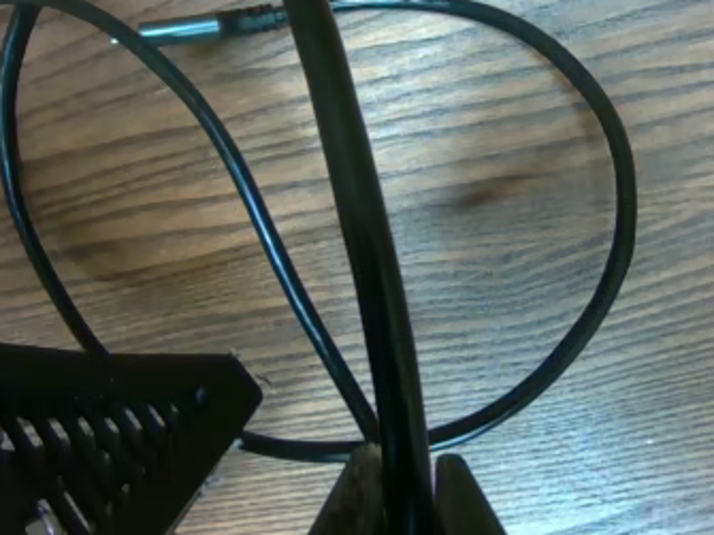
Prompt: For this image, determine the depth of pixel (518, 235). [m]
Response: It's roughly 0.201 meters from the lens.

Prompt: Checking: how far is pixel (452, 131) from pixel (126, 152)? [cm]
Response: Looks like 10.3 centimeters.

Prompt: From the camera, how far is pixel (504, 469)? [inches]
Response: Depth: 8.8 inches.

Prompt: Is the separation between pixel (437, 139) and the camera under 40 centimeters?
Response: Yes.

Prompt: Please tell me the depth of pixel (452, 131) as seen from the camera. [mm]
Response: Around 197 millimeters.

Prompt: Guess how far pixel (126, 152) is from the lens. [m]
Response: Somewhere near 0.223 meters.

